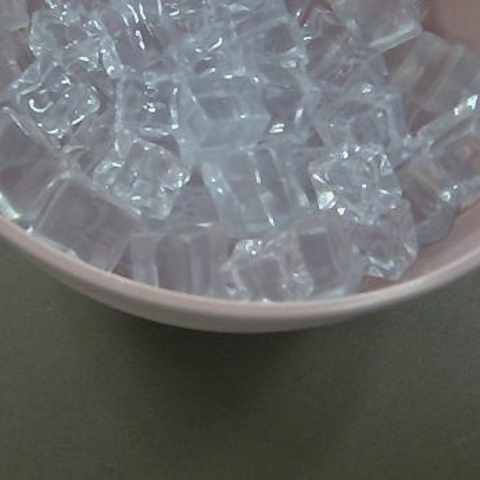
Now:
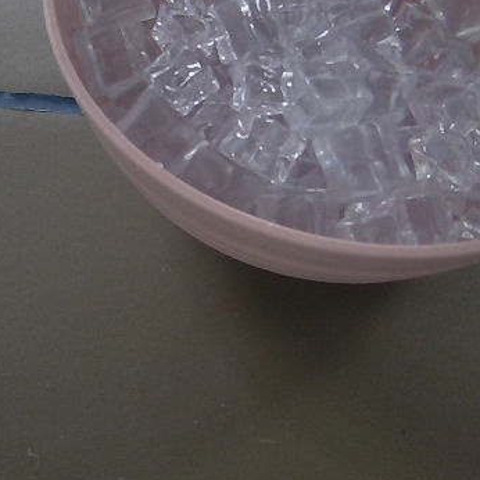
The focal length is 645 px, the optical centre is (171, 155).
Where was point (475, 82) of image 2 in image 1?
[385, 98]
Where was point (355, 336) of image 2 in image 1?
[261, 379]
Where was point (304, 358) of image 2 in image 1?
[203, 407]
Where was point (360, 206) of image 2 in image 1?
[249, 243]
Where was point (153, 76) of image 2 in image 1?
[20, 95]
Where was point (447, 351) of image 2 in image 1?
[361, 394]
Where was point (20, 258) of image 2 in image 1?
out of view
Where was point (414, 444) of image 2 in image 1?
out of view
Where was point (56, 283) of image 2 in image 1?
out of view
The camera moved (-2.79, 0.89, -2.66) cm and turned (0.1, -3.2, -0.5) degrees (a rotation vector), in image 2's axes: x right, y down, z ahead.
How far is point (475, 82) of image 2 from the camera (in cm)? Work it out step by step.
Same point in image 1: (385, 98)
Lens distortion: small
Corrected for the turn = (385, 98) rotated by (-0.1, 3.2, 0.5) degrees = (426, 100)
Disparity in x = 426 − 475 = -49 px
Pixels from centre = 426 − 171 = 255 px
Depth = (focal length × move right − pixels from centre × move ahead) / disparity = (645 × (-2.79) − 255 × (-2.66)) / (-49) = (-1799.55 − (-678.3)) / (-49) = -1121.25 / (-49) = 22.9 cm
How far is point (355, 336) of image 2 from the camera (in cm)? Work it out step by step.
Same point in image 1: (261, 379)
Lens distortion: small
Corrected for the turn = (261, 379) rotated by (-0.1, 3.2, 0.5) degrees = (296, 383)
Disparity in x = 296 − 355 = -59 px
Pixels from centre = 296 − 171 = 125 px
Depth = (focal length × move right − pixels from centre × move ahead) / disparity = (645 × (-2.79) − 125 × (-2.66)) / (-59) = (-1799.55 − (-332.5)) / (-59) = -1467.05 / (-59) = 24.9 cm
